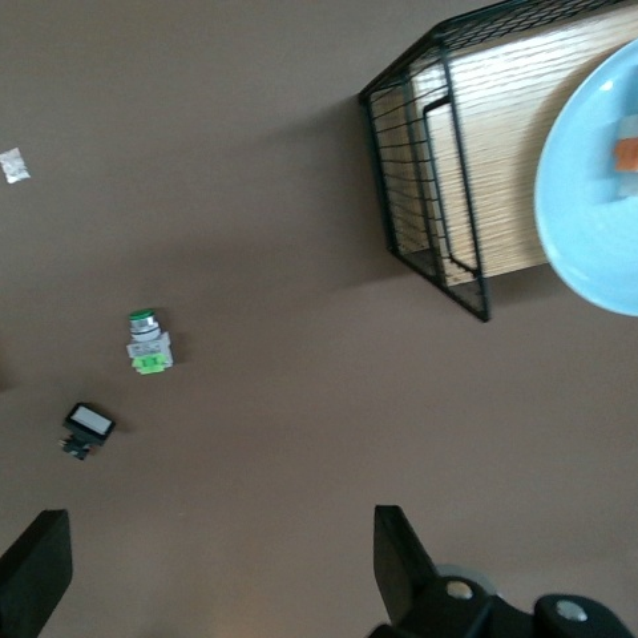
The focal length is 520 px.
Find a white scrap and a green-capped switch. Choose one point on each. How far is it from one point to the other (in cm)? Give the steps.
White scrap: pixel (13, 165), depth ~ 51.4 cm
Green-capped switch: pixel (149, 343), depth ~ 54.0 cm
Offset across the image ~ 22.3 cm
Depth offset = 54.0 - 51.4 = 2.6 cm
Straight-line distance = sqrt(offset across the image**2 + depth offset**2) = sqrt(22.3**2 + 2.6**2) = 22.5 cm
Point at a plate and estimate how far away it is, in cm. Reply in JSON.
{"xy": [605, 219], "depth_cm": 35.3}
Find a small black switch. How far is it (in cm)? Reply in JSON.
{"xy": [87, 428], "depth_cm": 56.6}
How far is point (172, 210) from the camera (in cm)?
52.4
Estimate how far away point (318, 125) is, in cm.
49.5
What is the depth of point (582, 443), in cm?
58.7
